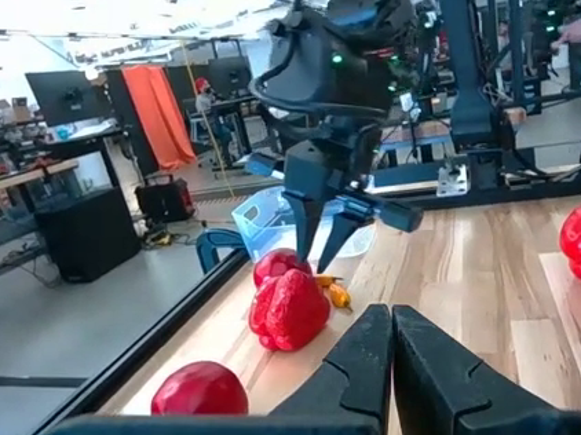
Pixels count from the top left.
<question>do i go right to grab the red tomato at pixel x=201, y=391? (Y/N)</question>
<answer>N</answer>
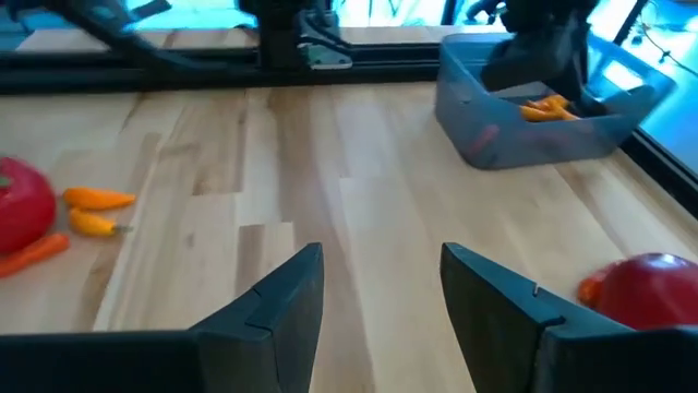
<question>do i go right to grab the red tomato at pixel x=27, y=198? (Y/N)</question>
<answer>N</answer>
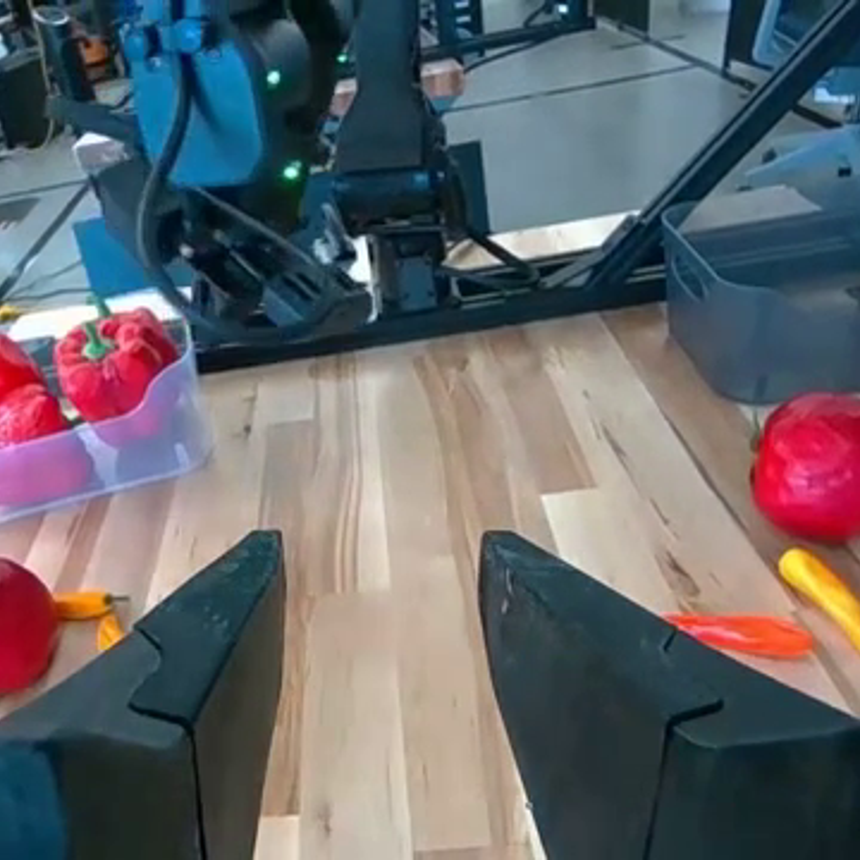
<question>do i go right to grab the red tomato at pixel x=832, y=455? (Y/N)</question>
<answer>Y</answer>
